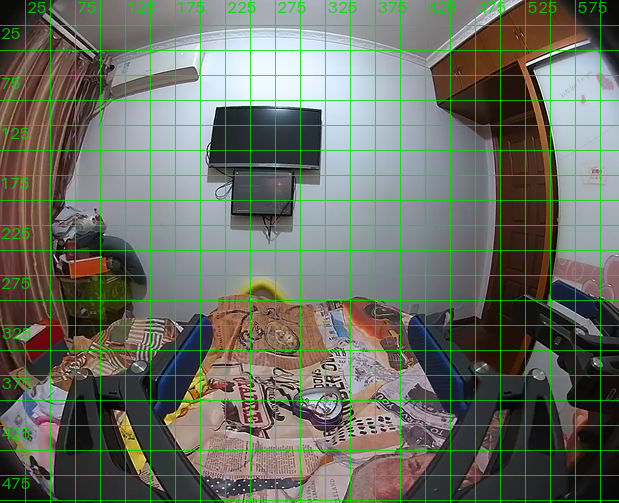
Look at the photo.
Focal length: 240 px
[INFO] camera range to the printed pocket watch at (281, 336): 0.8 metres.
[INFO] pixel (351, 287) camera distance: 1.7 metres.
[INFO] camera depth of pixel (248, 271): 1.6 metres.
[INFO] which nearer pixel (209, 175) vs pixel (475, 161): Pixel (209, 175).
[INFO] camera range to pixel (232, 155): 1.4 metres.
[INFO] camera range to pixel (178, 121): 1.4 metres.
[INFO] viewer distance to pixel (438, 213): 1.8 metres.
